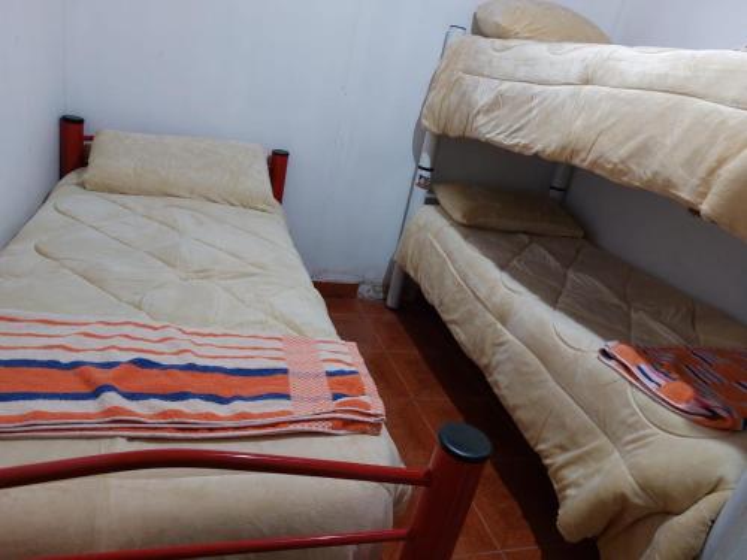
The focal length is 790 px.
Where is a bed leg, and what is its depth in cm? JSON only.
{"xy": [396, 287], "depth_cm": 335.8}
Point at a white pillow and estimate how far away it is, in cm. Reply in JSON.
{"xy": [180, 169], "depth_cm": 280.9}
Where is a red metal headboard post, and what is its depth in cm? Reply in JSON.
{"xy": [70, 144], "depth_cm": 284.0}
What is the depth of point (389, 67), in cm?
309.4
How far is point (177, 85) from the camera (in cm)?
294.5
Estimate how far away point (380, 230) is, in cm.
337.1
